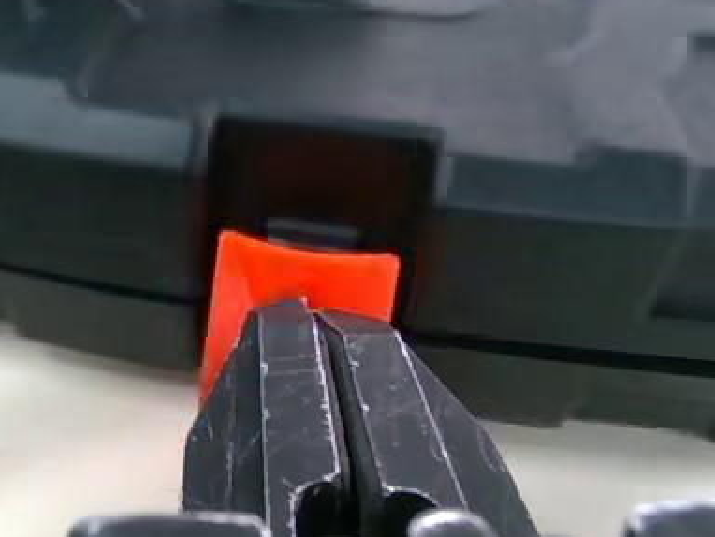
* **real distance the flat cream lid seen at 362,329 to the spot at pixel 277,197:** flat cream lid not visible
* **Euclidean distance the spot at pixel 349,294 to the spot at pixel 671,253:** 1.9 inches
* **distance from the spot at pixel 27,410 to the spot at pixel 702,259:** 4.6 inches
